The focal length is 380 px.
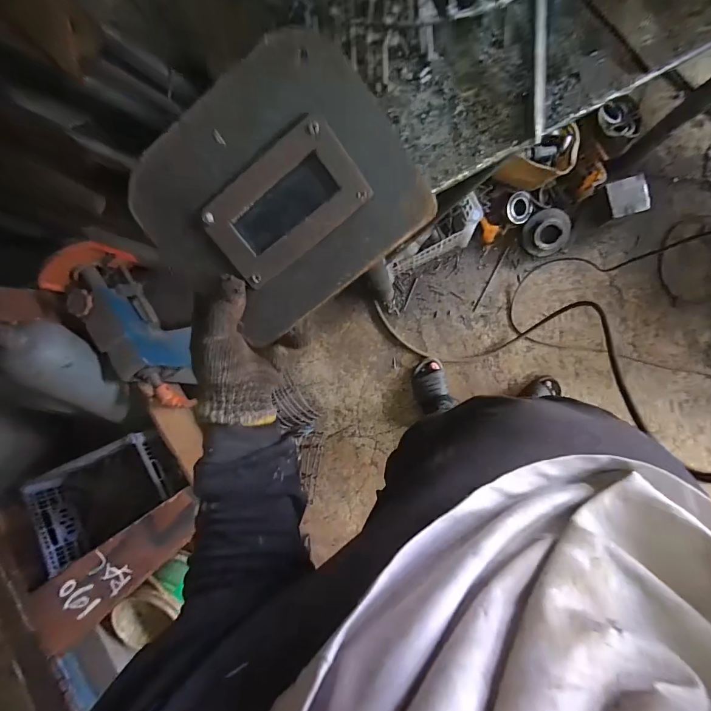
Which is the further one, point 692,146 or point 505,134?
point 692,146

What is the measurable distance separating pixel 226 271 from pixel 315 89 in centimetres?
16.3

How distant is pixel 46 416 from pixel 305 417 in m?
0.796

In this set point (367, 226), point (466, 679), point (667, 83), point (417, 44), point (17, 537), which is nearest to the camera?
point (466, 679)

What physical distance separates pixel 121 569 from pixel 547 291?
134.3 centimetres

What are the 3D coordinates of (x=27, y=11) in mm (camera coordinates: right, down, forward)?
(-636, -668, 738)

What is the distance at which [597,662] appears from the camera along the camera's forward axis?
5.62 inches

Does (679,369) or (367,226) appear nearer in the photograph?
(367,226)

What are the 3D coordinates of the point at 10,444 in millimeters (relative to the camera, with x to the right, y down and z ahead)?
(-1033, 266, 1136)

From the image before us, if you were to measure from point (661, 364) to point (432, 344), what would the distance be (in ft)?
2.267

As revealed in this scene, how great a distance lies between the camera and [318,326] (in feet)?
4.284

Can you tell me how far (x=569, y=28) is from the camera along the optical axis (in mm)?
350

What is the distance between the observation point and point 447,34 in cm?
37.0

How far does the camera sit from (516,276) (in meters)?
1.194

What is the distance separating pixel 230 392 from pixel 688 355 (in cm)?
137.0

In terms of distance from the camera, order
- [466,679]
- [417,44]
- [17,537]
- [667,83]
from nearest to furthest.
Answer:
1. [466,679]
2. [417,44]
3. [667,83]
4. [17,537]

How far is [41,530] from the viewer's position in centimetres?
117.3

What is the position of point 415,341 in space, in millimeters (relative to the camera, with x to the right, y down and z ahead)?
(197, -47, 1252)

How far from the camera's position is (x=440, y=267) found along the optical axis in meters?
1.228

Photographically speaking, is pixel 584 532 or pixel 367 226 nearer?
pixel 584 532

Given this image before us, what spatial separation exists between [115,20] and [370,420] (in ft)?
4.020

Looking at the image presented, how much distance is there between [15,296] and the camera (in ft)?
3.076

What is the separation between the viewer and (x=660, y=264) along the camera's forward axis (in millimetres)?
1124
